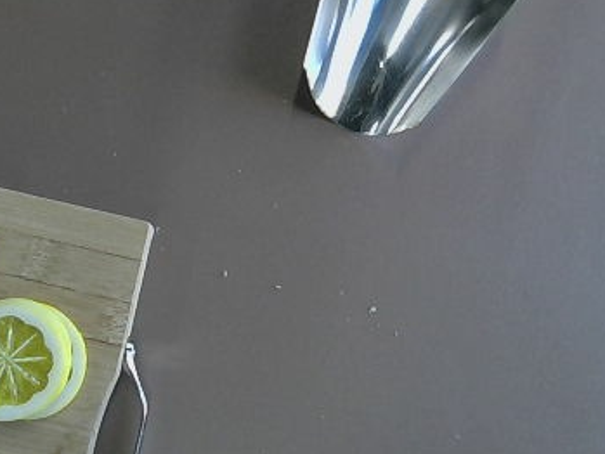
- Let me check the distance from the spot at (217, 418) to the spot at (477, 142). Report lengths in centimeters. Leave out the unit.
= 20.2
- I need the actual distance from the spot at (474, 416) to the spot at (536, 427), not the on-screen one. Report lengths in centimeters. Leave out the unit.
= 3.4
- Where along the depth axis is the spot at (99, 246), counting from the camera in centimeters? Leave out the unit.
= 40.0
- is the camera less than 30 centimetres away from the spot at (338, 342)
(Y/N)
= N
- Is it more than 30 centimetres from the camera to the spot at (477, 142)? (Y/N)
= Y
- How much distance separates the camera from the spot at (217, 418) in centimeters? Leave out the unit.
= 41.5
